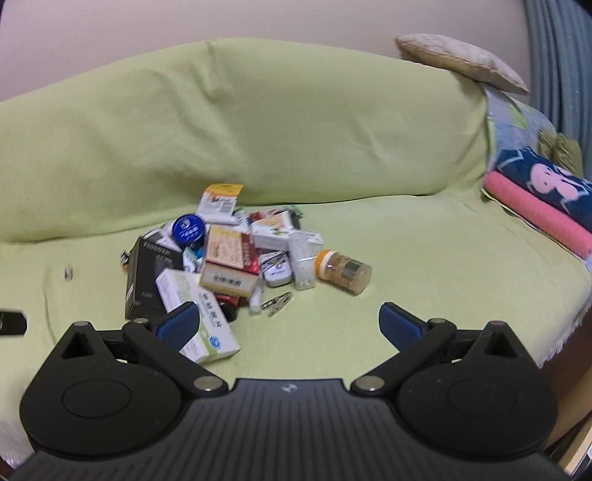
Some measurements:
For this image, determine the depth of point <377, 227>. Use centimeters. A rough figure will do. Just the number. 59
Range to point <186, 61> (centimeters)? A rough figure will do. Just the number. 57
How long would a straight line from point <429, 234> to point <106, 285> be (centimeters)? A rough figure will do. Just the number. 66
point <104, 356> or point <429, 234> nearer to camera point <104, 356>
Order point <373, 60> and point <106, 285> by distance to the camera: which is closest? point <106, 285>
How far does the camera sit from point <181, 97> (centimeters)? A rough figure will do. Just the number. 59
how far is point <377, 227> from point <186, 61> in real life
Use centimeters. A rough figure will do. Just the number. 63
